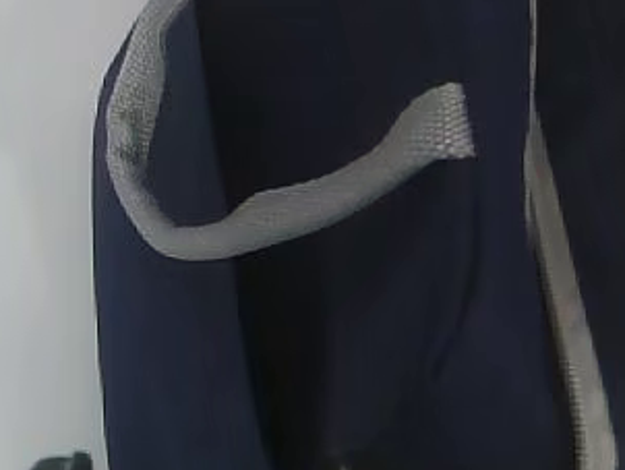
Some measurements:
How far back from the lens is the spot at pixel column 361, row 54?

27.3 centimetres

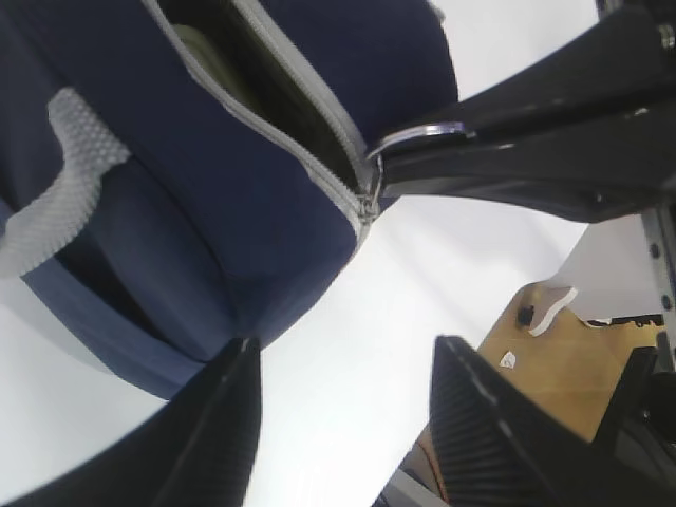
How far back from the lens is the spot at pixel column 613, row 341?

203.0 centimetres

